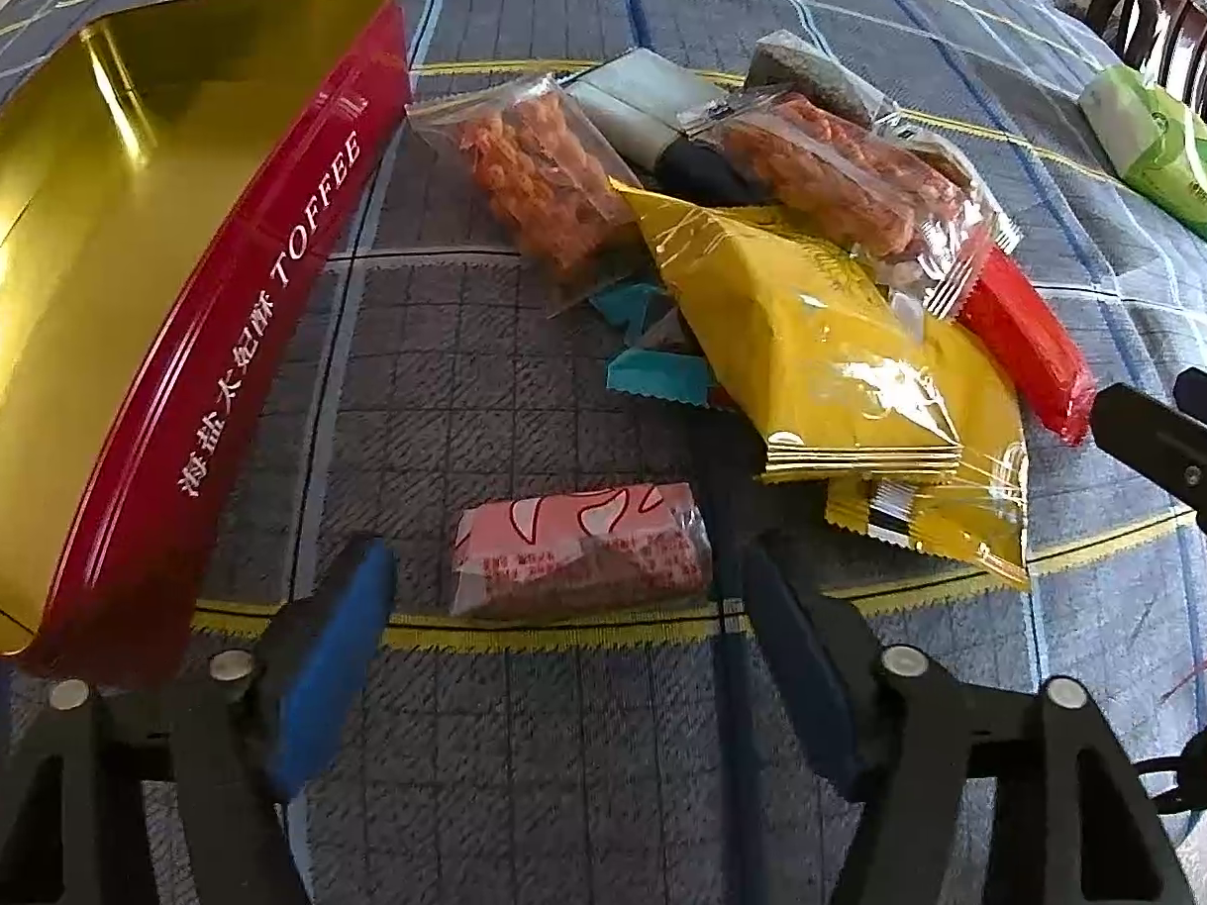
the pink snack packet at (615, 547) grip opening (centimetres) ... 2
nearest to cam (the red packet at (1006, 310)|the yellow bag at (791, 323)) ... yellow bag
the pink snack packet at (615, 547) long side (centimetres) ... 5
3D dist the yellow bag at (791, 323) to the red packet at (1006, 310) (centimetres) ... 11
